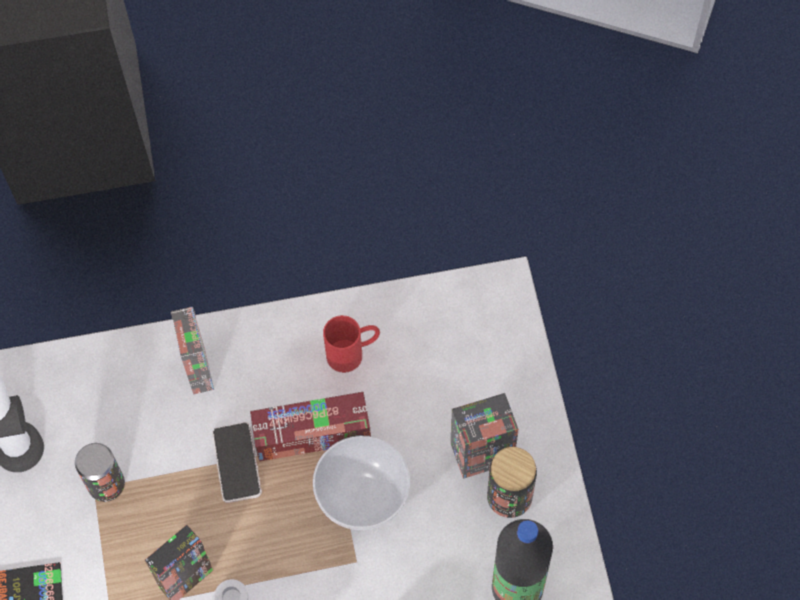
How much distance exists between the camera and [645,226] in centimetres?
406.0

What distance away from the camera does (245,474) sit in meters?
2.844

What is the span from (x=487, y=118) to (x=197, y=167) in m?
0.752

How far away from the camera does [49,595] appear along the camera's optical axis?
9.034ft

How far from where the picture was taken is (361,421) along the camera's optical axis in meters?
2.815

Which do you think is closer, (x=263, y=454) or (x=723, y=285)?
(x=263, y=454)

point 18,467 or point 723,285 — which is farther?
point 723,285

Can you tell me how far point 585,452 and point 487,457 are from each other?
41.80 inches

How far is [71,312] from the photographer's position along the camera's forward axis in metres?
3.980

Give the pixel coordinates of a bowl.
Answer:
(361,483)

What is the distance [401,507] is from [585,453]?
1.136 metres

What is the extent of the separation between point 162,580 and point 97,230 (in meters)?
1.622

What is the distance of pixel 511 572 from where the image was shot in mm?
2546

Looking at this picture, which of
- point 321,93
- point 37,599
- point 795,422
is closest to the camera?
point 37,599

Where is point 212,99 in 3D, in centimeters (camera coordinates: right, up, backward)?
(-48.6, 52.0, -424.2)

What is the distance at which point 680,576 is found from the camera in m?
3.671

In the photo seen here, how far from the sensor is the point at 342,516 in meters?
2.801

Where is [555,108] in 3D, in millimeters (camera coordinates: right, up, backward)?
(400, 493, -4214)

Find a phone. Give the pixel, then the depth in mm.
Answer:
(236,462), 2854 mm
